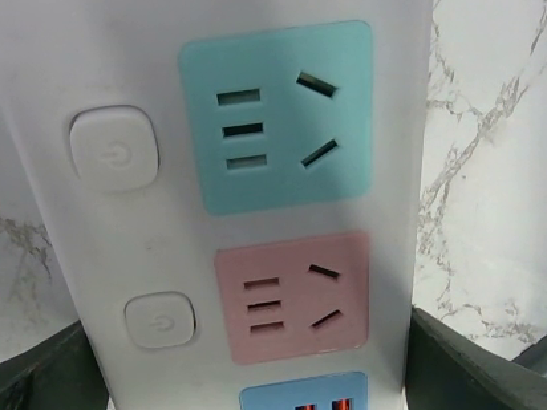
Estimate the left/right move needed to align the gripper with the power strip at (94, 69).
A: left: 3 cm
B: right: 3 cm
A
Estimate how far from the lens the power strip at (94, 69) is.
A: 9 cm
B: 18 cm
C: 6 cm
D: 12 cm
A
